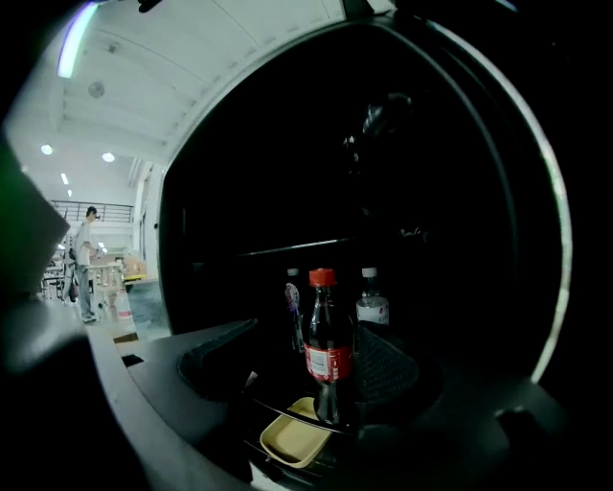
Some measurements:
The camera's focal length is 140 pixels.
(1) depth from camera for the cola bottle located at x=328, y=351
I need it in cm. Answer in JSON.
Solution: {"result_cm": 13.8}
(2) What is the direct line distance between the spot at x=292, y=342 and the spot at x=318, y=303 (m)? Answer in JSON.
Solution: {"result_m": 0.300}
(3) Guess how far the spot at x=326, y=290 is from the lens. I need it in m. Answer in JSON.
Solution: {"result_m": 0.157}
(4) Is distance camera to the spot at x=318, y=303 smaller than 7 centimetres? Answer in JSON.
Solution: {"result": false}
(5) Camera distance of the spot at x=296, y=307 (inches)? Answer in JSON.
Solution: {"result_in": 14.1}
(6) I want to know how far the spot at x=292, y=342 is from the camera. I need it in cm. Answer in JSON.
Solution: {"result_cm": 36.4}
